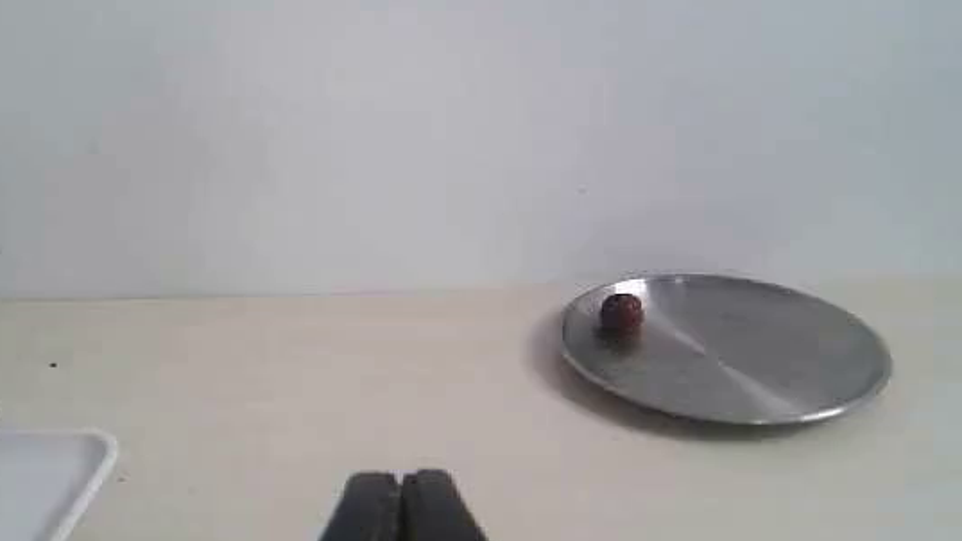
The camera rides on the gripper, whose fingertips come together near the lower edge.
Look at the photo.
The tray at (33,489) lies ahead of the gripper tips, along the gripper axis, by 31.7 cm.
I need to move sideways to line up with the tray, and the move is 19.0 cm to the left.
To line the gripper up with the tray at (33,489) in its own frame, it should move 19.0 cm to the left and 19.7 cm down.
